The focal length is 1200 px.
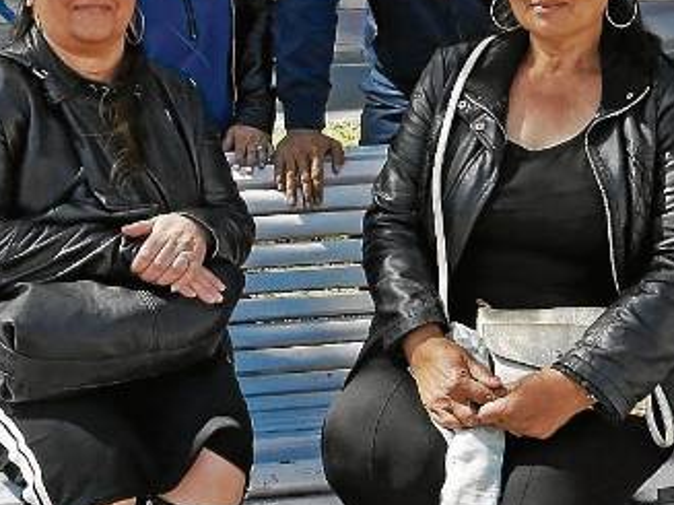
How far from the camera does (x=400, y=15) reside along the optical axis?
3.42 meters

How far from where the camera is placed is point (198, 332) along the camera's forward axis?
2.61m

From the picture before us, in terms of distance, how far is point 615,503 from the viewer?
2507 mm

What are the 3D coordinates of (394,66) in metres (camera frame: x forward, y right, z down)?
(3.53, 0.17, -0.55)

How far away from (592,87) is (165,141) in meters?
0.99

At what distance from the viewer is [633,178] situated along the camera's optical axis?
2.63 m

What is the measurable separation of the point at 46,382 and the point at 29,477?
7.6 inches

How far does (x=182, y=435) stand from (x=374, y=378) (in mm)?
462

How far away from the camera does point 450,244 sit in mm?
2750

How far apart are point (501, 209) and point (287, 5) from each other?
3.34 ft

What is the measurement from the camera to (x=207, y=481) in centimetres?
254

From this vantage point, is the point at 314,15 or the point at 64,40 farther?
the point at 314,15

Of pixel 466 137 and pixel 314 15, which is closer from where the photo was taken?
pixel 466 137

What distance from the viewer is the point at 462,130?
2.76 m

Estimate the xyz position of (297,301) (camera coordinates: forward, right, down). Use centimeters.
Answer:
(342, -11, 14)

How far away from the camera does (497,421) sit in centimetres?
246

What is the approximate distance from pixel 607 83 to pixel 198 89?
1.02m

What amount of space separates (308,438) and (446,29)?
1217 mm

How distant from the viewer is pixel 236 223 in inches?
109

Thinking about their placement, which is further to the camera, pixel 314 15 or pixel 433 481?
pixel 314 15

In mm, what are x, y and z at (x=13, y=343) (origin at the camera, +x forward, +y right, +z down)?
(2477, -668, 185)
